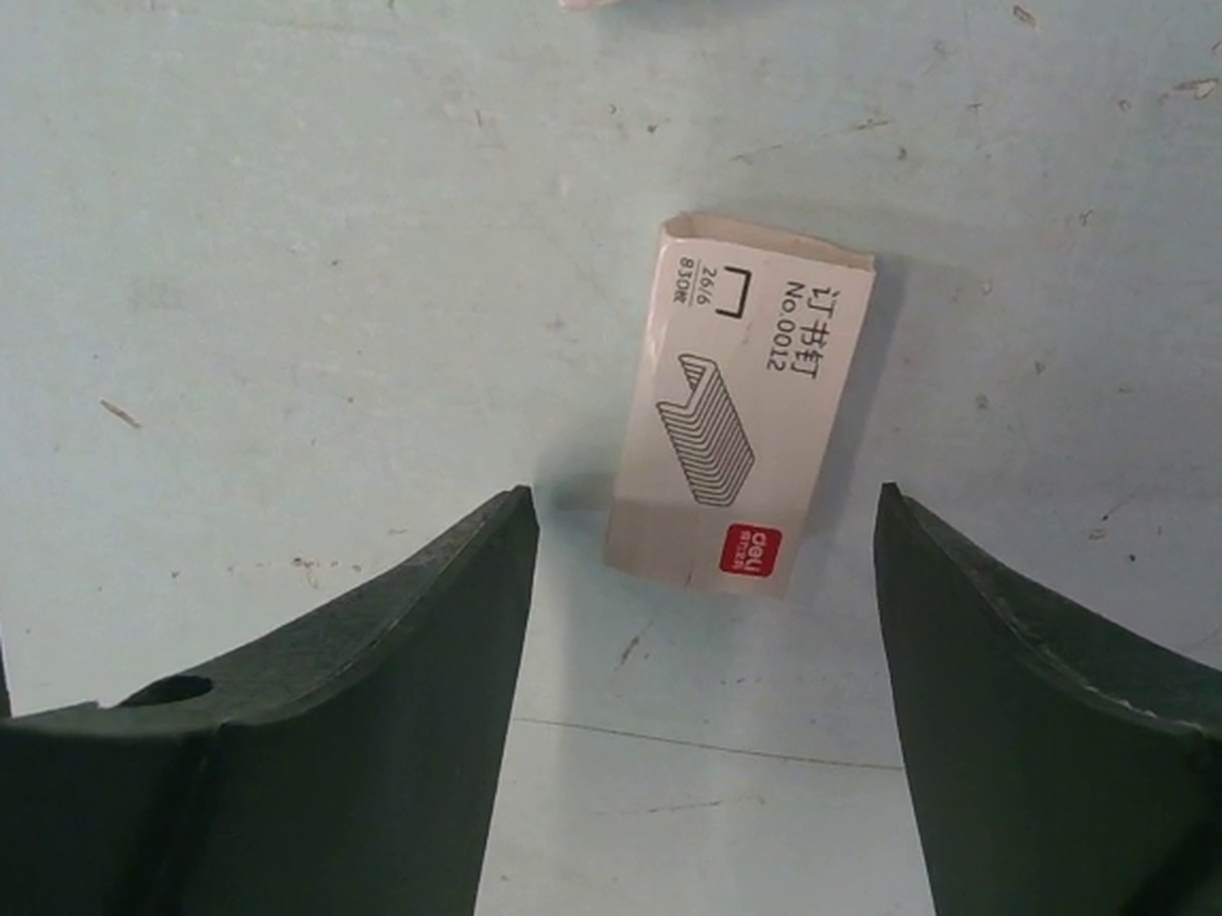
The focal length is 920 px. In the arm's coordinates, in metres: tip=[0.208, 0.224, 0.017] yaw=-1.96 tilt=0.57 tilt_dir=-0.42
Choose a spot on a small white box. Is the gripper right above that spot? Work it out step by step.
Small white box: at (761, 290)
Where the gripper would land: (701, 509)
Offset right in the picture ≈ 0.008 m
Offset up in the picture ≈ 0.039 m
Picture right, in the arm's axes = (cos(yaw), sin(yaw)) = (cos(-1.96), sin(-1.96)) = (-0.379, -0.925)
Picture up, in the arm's axes = (-sin(yaw), cos(yaw)) = (0.925, -0.379)
Move = offset right × picture right + offset up × picture up = 0.008 × (-0.379, -0.925) + 0.039 × (0.925, -0.379) = (0.033, -0.022) m
Goal = tip + move = (0.208, 0.224) + (0.033, -0.022) = (0.241, 0.202) m
Distance to move = √(0.033² + (-0.022)²) = 0.040 m
Lined up (within 0.02 m)? 0.040 ≥ 0.02, so no
